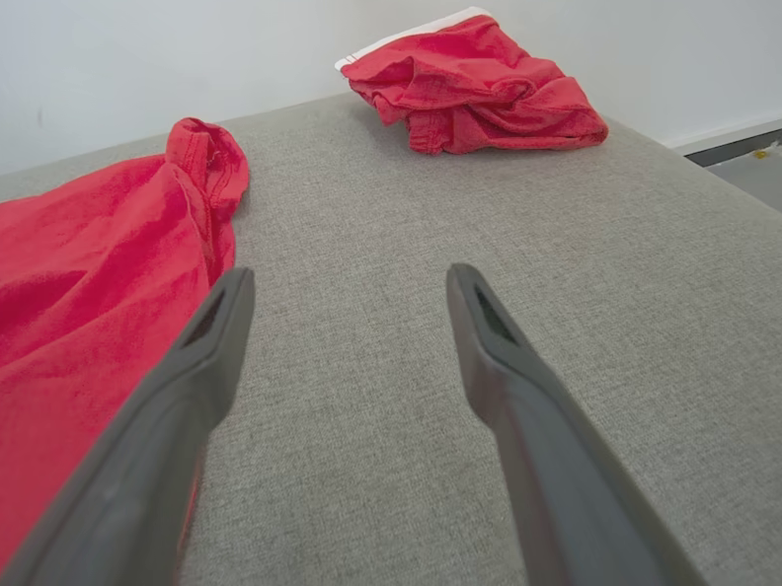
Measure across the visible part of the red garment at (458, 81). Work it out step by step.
True span ≈ 16.2 cm
Edge pixels: (350, 86), (567, 76)
Span in the image = √((567 − 350)² + (86 − 76)²) = 217 px
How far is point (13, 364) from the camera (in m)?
0.196
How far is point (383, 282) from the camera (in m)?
0.237
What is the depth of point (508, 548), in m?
0.145
